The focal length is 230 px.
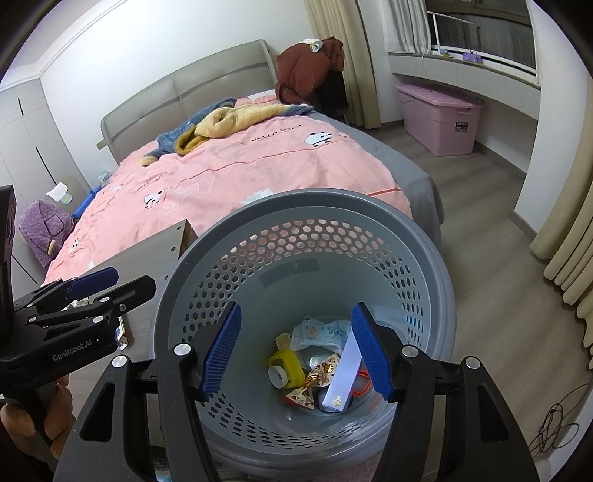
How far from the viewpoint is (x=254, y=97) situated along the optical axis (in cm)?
159.4

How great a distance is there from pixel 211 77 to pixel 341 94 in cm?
126.0

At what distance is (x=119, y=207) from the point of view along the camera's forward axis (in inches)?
26.83

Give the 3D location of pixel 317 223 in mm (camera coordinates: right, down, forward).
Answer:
(24, -29, 264)

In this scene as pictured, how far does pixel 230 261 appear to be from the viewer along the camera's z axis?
0.894 feet

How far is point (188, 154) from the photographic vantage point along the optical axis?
0.88 metres

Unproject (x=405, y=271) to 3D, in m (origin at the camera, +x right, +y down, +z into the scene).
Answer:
(0.100, 0.021, 0.193)

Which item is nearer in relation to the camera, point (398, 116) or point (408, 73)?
point (408, 73)

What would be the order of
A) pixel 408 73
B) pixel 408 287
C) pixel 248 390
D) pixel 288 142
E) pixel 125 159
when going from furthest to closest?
pixel 125 159 → pixel 408 73 → pixel 288 142 → pixel 248 390 → pixel 408 287

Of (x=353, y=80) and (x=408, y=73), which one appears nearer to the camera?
(x=408, y=73)

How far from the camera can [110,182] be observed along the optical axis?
1.25 m

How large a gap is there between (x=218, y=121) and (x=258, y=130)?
0.24m

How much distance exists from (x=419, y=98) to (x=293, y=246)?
1673 millimetres

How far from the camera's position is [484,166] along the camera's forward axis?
3.903 feet

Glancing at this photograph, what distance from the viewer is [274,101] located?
1.37m

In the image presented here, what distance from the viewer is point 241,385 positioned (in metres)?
0.26

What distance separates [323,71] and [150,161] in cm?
115.4

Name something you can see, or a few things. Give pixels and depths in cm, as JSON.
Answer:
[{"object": "yellow cup", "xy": [283, 368], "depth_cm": 33.1}, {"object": "purple box", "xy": [344, 374], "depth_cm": 28.7}, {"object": "grey perforated basket", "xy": [307, 204], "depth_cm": 25.0}]
